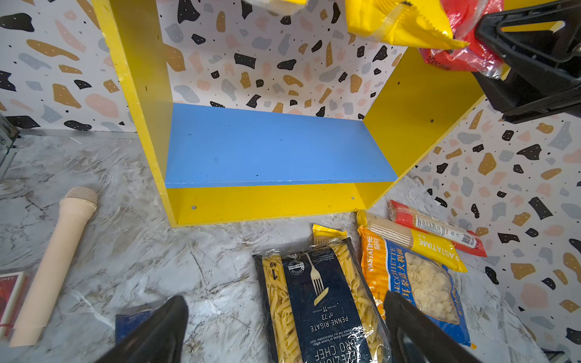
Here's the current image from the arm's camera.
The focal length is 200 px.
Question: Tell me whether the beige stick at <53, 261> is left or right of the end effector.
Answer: left

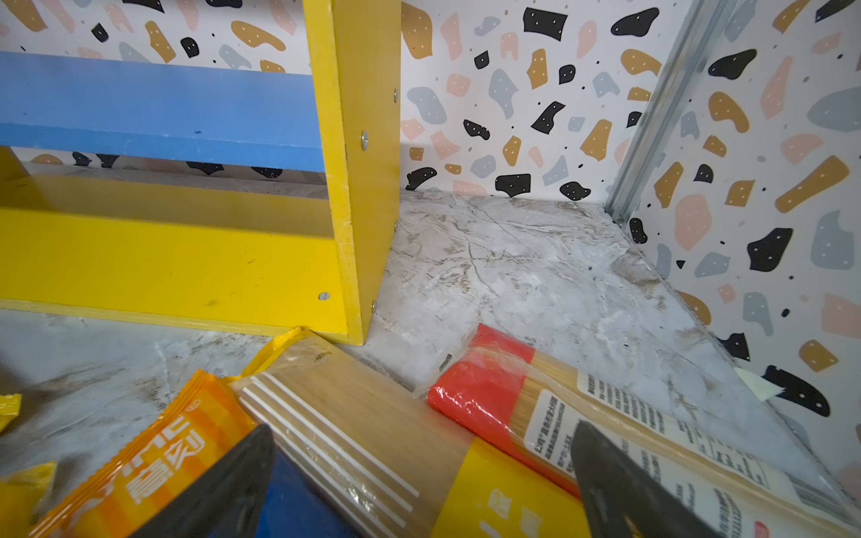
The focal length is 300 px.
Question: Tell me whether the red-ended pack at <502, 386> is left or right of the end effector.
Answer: right

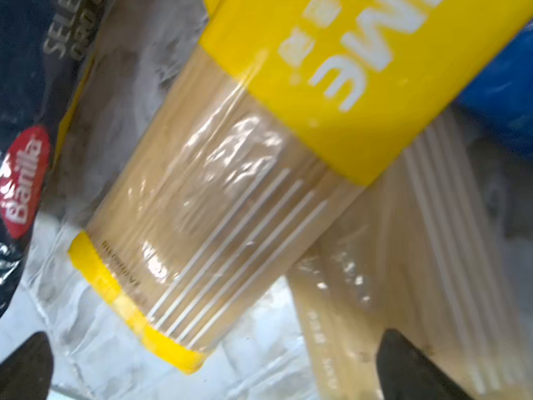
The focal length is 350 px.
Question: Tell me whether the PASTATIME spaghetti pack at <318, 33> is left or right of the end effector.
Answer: right

